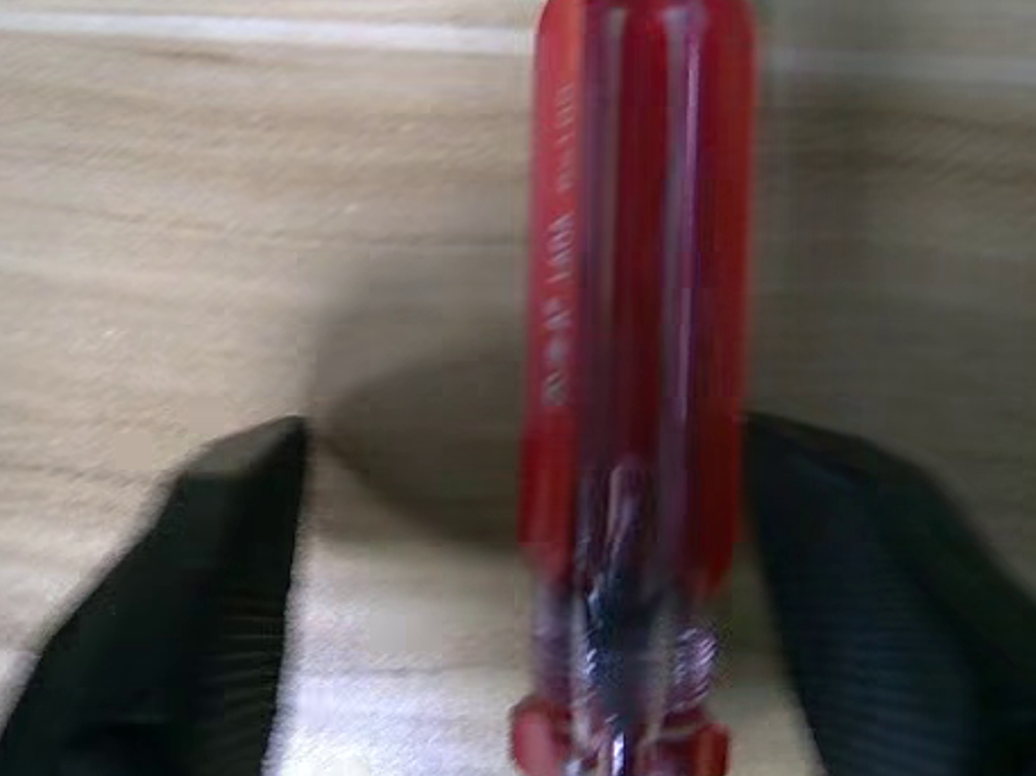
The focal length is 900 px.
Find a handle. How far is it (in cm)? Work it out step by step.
Pixel: (635, 273)
Edges: (525, 428), (740, 436)
Span in the image = √((740 - 525)² + (436 - 428)²) = 215 px
Actual span ≈ 2.2 cm
Depth = focal length × actual span / span in the image = 900 × 2.2 / 215 = 9.2 cm
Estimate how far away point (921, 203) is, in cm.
10.1
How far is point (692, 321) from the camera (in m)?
0.088
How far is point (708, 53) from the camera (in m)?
0.088
